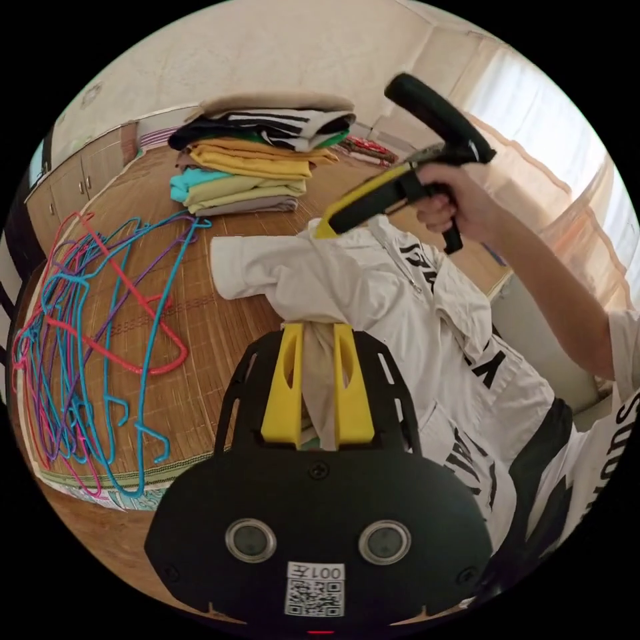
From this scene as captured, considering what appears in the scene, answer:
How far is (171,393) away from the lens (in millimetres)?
161

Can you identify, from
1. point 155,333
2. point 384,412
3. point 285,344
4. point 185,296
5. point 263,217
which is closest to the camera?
point 384,412

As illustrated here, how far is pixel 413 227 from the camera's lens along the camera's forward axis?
0.591 m

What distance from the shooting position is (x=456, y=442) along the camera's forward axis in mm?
206

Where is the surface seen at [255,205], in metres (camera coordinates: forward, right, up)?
(0.359, -0.154, 0.273)

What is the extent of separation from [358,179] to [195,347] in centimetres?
102.2

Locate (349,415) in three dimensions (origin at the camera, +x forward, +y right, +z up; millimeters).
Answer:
(69, 10, -35)

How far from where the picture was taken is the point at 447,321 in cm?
30.0

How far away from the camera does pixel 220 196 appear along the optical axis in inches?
11.76

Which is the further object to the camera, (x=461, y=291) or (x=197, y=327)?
(x=461, y=291)

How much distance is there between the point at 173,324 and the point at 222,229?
0.226 meters

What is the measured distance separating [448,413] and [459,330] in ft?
0.512

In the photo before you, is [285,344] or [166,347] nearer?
[285,344]

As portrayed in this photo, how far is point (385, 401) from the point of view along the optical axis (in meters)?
0.073

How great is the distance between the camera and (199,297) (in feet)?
0.758

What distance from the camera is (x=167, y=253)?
252 mm

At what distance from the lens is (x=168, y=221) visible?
26.4cm

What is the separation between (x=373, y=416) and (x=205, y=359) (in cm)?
20.3

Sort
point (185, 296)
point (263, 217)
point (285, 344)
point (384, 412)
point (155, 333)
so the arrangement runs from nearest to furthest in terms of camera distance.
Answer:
point (384, 412)
point (285, 344)
point (155, 333)
point (185, 296)
point (263, 217)

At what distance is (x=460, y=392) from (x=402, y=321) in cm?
16.7

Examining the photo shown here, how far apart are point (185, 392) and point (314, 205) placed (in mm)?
520

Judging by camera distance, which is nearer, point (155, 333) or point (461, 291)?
point (155, 333)

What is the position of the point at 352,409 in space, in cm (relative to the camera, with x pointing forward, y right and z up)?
(7.0, 1.2, -3.4)
